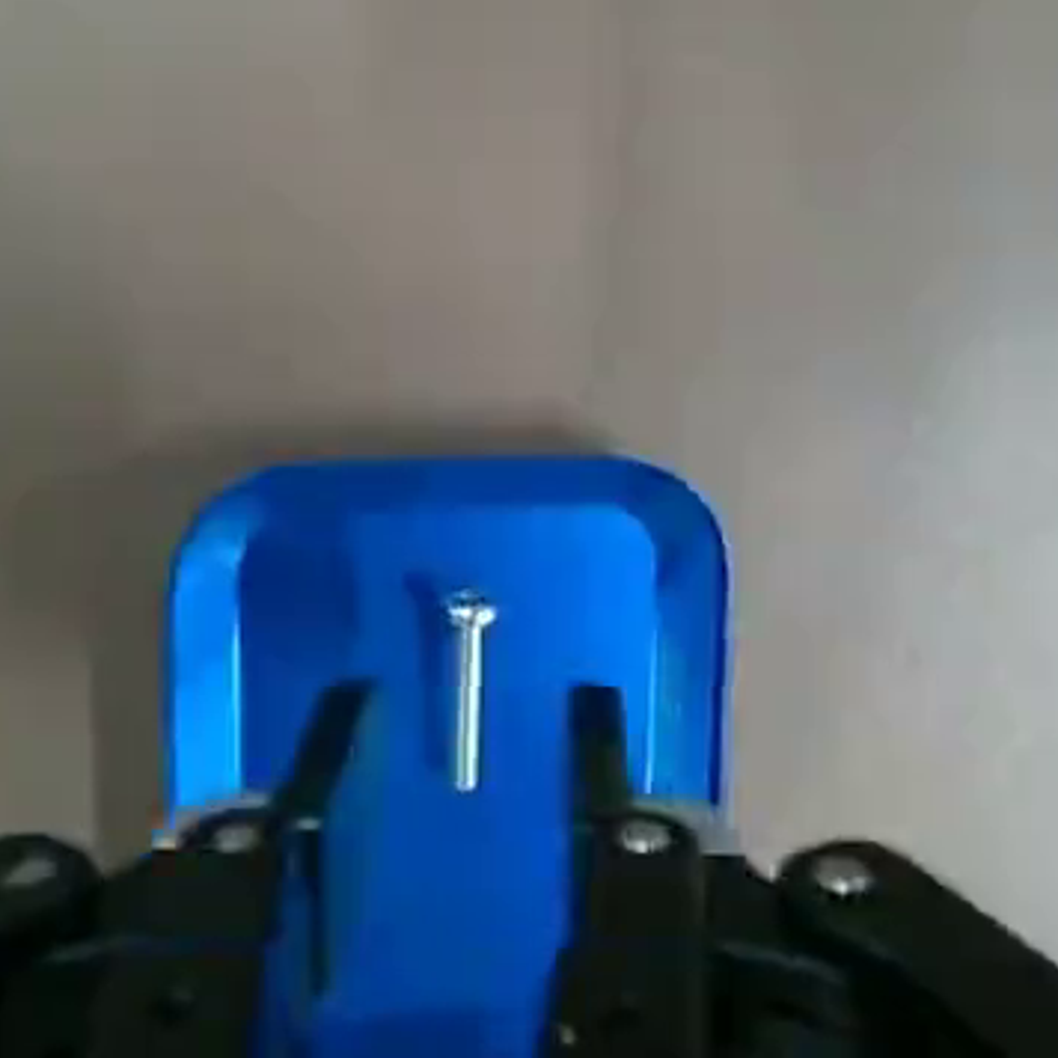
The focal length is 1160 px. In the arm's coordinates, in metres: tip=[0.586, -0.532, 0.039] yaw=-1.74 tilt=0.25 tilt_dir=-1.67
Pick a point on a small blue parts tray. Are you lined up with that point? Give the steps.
Small blue parts tray: at (441, 566)
Where the gripper would land: (452, 688)
Gap right in the picture ≈ -0.001 m
Gap up in the picture ≈ 0.018 m
Picture right, in the arm's axes = (cos(yaw), sin(yaw)) = (cos(-1.74), sin(-1.74)) = (-0.168, -0.986)
Picture up, in the arm's axes = (-sin(yaw), cos(yaw)) = (0.986, -0.168)
Move = gap right × picture right + gap up × picture up = -0.001 × (-0.168, -0.986) + 0.018 × (0.986, -0.168) = (0.018, -0.002) m
Goal = tip + move = (0.586, -0.532) + (0.018, -0.002) = (0.604, -0.534) m
Distance to move = √(0.018² + (-0.002)²) = 0.018 m
Lined up (within 0.02 m)? 0.018 < 0.02, so yes
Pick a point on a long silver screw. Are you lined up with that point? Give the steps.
Long silver screw: at (465, 690)
Where the gripper would land: (452, 688)
Gap right in the picture ≈ 0.002 m
Gap up in the picture ≈ -0.001 m
Picture right, in the arm's axes = (cos(yaw), sin(yaw)) = (cos(-1.74), sin(-1.74)) = (-0.168, -0.986)
Picture up, in the arm's axes = (-sin(yaw), cos(yaw)) = (0.986, -0.168)
Move = gap right × picture right + gap up × picture up = 0.002 × (-0.168, -0.986) + (-0.001) × (0.986, -0.168) = (-0.001, -0.002) m
Goal = tip + move = (0.586, -0.532) + (-0.001, -0.002) = (0.585, -0.534) m
Distance to move = √((-0.001)² + (-0.002)²) = 0.002 m
Lined up (within 0.02 m)? 0.002 < 0.02, so yes
